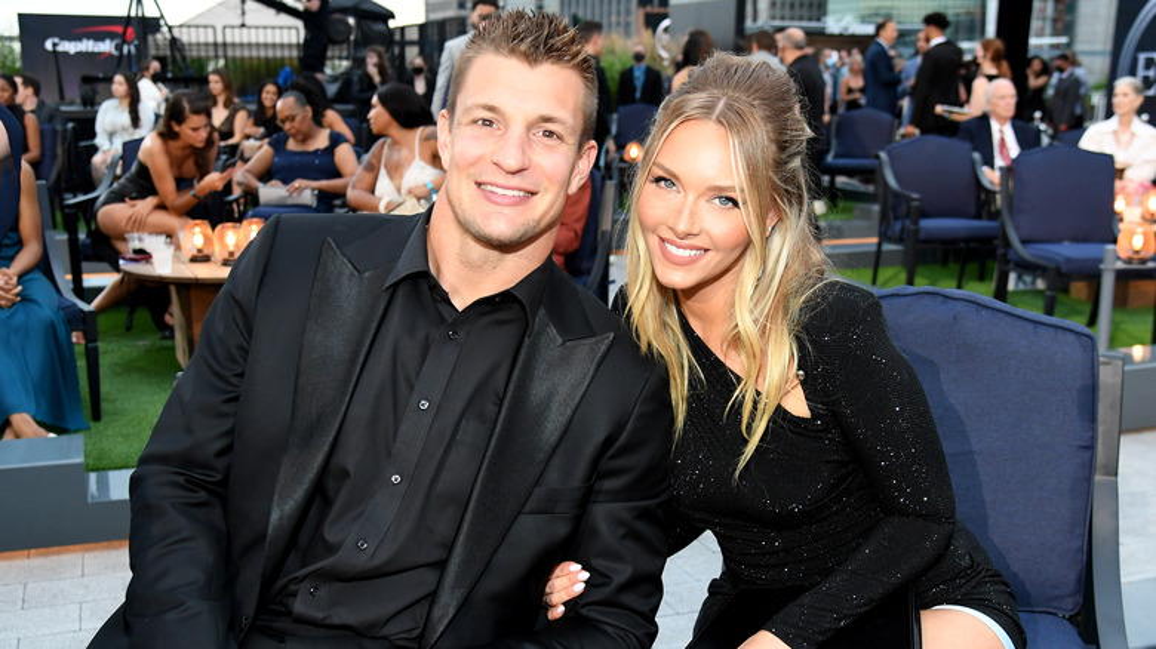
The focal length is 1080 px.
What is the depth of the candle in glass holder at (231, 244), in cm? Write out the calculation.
Edge pixels: (229, 222), (229, 266)
Actual span ≈ 21.6 cm
Span in the image = 266 - 222 = 44 px
Depth = focal length × actual span / span in the image = 1080 × 21.6 / 44 = 530.2 cm
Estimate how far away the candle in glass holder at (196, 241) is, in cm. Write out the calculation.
Edge pixels: (197, 220), (197, 262)
Actual span ≈ 21.5 cm
Span in the image = 262 - 220 = 42 px
Depth = focal length × actual span / span in the image = 1080 × 21.5 / 42 = 552.9 cm
